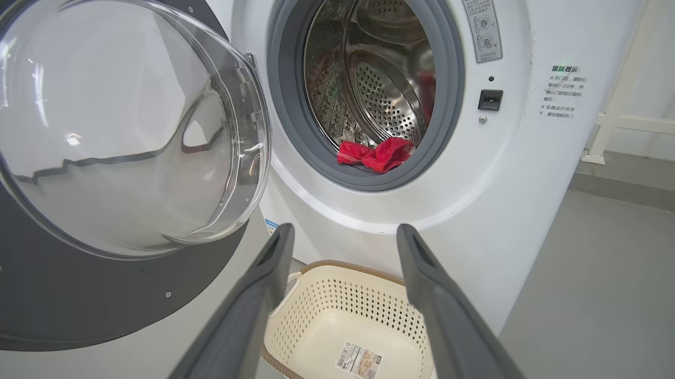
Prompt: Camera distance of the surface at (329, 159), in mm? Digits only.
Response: 503

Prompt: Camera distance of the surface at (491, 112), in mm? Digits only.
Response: 283

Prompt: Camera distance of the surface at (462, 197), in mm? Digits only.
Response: 347

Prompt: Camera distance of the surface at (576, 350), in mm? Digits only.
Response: 448

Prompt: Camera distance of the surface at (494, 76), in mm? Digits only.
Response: 266

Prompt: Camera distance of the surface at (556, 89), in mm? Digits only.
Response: 227

